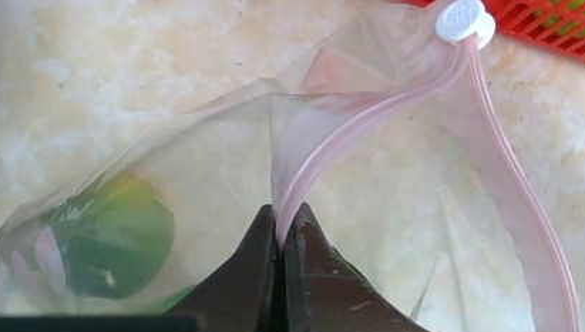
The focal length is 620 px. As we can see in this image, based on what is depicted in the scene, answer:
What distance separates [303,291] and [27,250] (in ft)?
1.164

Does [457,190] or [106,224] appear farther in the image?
[457,190]

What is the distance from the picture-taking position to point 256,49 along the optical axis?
0.475m

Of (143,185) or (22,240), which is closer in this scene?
(22,240)

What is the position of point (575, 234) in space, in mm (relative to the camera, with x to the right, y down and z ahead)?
(218, 52, 478)

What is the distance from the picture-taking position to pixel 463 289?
456 mm

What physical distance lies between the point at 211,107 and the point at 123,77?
0.224 ft

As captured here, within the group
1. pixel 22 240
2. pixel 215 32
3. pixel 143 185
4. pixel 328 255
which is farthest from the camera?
pixel 215 32

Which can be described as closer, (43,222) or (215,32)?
(43,222)

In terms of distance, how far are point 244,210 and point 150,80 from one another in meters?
0.118

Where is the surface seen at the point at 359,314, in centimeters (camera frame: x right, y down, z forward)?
(0.9, 2.0, 8.6)

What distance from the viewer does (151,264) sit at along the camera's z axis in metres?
0.416

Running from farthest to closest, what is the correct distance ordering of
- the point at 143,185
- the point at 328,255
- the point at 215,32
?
the point at 215,32, the point at 143,185, the point at 328,255

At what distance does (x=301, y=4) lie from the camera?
19.50 inches

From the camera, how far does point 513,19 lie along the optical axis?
48.6 centimetres

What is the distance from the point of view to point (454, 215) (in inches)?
18.54

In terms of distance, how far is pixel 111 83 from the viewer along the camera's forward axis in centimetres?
44.4

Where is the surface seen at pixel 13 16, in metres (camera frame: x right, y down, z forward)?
(-0.206, -0.110, 0.445)

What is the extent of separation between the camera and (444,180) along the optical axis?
48.0 cm

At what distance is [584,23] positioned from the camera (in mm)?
464

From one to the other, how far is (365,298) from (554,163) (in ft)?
1.475

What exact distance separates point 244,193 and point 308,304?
1.179ft

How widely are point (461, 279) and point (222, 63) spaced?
0.241 meters
